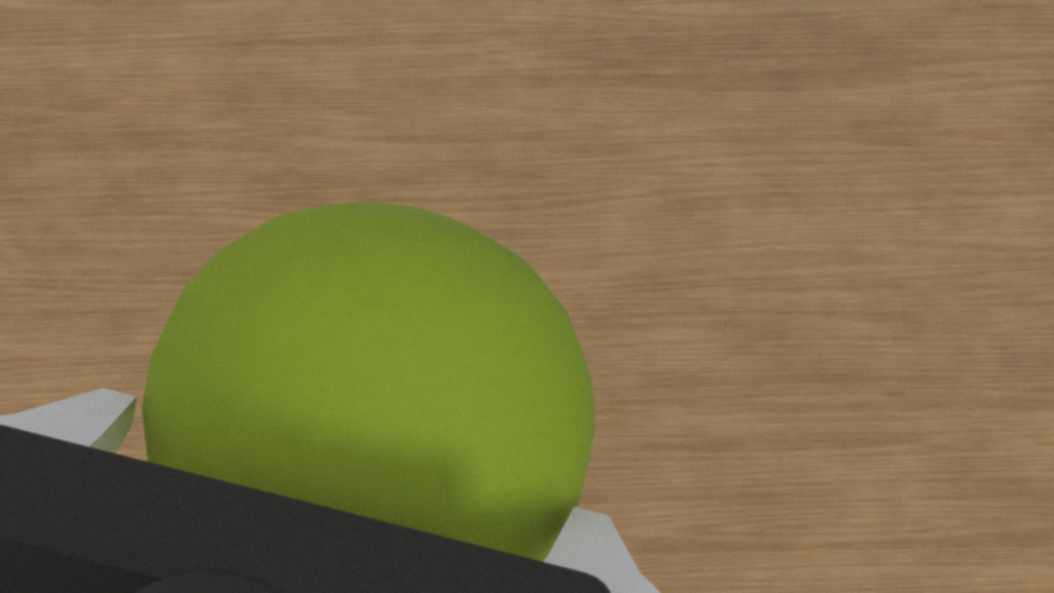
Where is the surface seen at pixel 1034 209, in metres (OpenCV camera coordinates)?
(0.307, -0.053, 2.863)

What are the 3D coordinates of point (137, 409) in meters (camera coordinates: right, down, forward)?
(-0.221, 0.064, 2.684)

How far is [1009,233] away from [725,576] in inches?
15.02

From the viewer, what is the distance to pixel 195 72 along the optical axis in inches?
117.28

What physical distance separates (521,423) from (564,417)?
0.038 feet

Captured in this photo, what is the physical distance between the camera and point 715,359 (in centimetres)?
273.1

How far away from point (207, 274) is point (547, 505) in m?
0.07

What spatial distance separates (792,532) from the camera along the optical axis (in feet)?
8.53

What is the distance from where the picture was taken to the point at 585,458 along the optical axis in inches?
32.57

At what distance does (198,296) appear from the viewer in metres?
0.82

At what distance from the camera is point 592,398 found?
83.5 cm

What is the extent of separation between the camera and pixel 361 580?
74.4cm

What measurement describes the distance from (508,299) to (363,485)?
0.04 m

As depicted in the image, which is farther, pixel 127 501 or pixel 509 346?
pixel 509 346

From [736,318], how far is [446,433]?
1.97 meters

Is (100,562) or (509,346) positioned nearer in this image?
(100,562)

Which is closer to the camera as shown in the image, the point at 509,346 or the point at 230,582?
the point at 230,582

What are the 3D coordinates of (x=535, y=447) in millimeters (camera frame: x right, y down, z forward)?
(1, 26, 811)

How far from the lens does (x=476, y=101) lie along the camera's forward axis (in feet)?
9.69

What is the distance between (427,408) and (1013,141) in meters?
2.15

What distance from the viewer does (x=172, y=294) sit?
2778 mm
